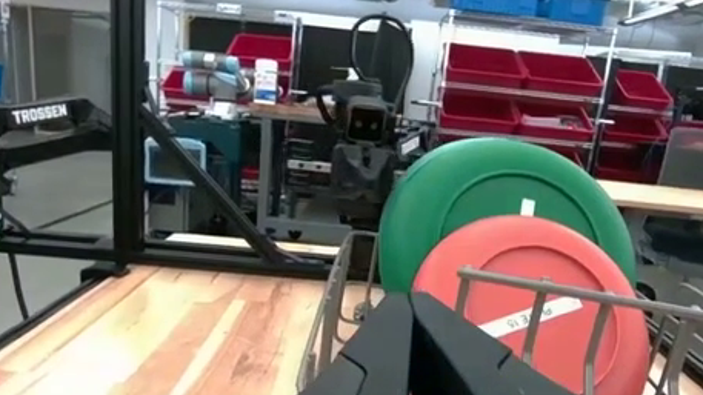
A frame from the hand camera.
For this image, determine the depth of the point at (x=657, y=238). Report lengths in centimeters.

245.8 cm or so.

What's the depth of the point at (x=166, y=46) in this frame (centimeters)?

About 471.9 cm from the camera.

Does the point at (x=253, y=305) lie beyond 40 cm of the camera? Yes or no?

Yes.

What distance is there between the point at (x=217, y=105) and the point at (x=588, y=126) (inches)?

Somewhere around 104.2 in.

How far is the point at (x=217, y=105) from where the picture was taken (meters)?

2.599 m, roughly.

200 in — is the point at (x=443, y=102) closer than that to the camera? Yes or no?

Yes.

